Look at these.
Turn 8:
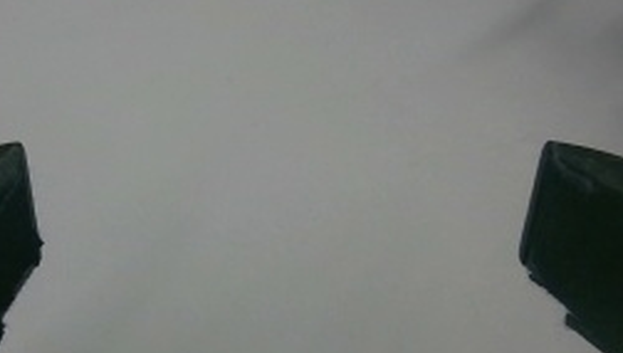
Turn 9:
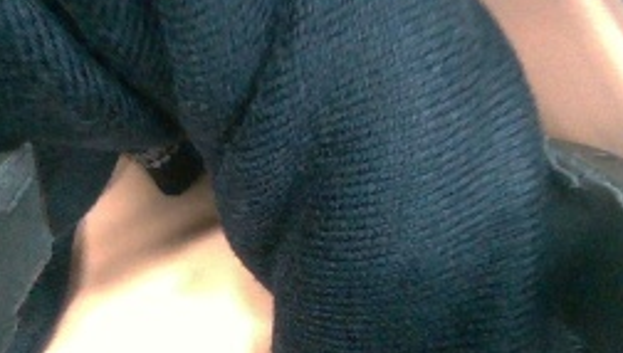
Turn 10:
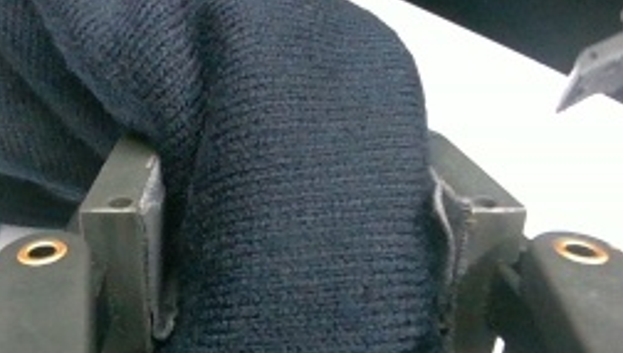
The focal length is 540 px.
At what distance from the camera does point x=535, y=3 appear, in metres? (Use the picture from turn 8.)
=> 0.410 meters
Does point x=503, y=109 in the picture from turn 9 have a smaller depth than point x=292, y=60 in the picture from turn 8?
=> yes
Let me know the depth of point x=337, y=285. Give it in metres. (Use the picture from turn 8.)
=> 0.212 meters
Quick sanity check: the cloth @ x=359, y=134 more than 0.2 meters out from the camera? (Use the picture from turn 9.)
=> no
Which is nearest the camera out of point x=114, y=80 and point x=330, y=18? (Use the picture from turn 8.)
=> point x=114, y=80
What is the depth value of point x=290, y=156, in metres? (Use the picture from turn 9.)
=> 0.088 meters
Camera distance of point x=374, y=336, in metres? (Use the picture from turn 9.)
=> 0.084 meters
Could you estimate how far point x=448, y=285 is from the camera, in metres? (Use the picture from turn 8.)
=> 0.220 meters
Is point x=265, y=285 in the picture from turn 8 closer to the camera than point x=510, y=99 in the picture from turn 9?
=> no
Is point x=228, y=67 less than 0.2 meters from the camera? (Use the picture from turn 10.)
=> yes
